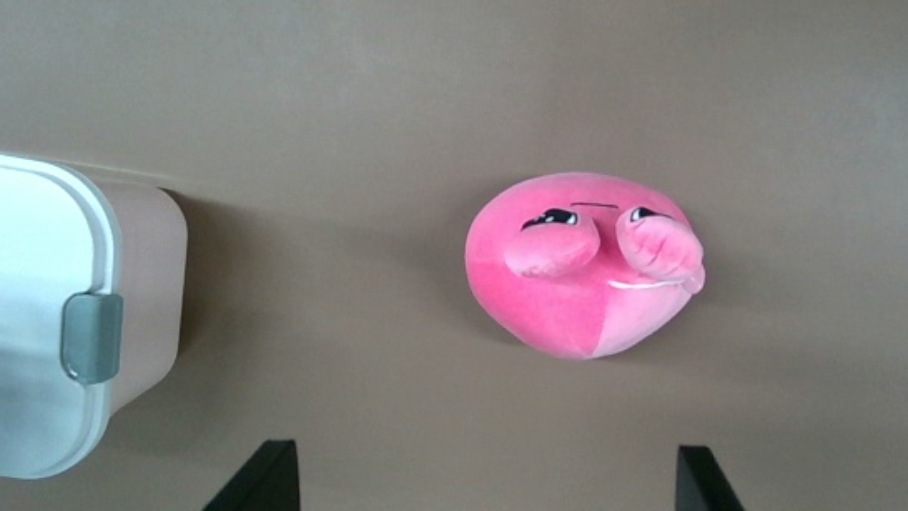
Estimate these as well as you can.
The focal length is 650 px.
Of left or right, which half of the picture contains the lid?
left

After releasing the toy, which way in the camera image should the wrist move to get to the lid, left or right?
left

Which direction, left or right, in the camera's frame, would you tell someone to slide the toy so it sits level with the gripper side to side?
left

